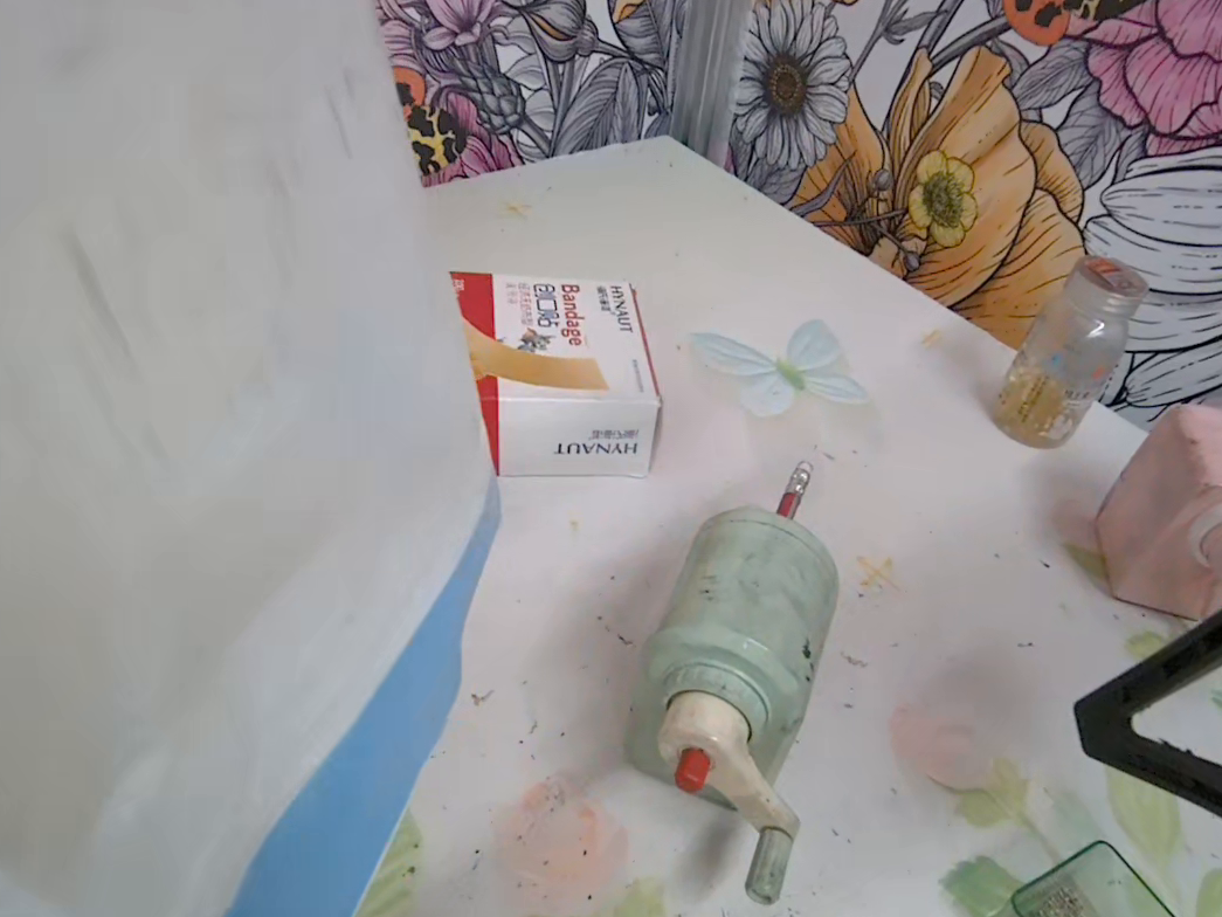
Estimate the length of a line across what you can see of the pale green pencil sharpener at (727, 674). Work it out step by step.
Real size ≈ 5.3 cm
Opposite edges: (644, 661), (811, 688)
Size in pixels = sqrt((811 - 644)^2 + (688 - 661)^2) = 169 px
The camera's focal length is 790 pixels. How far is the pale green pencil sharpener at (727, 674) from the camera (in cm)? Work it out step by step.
Distance from the camera = focal length * real size / size in pixels = 790 * 5.3 / 169 = 24.8 cm
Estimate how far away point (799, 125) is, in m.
0.666
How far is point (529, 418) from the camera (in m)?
0.365
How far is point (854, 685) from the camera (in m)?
0.344
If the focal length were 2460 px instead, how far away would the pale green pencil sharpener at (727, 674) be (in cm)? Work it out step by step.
Distance from the camera = focal length * real size / size in pixels = 2460 * 5.3 / 169 = 77.1 cm
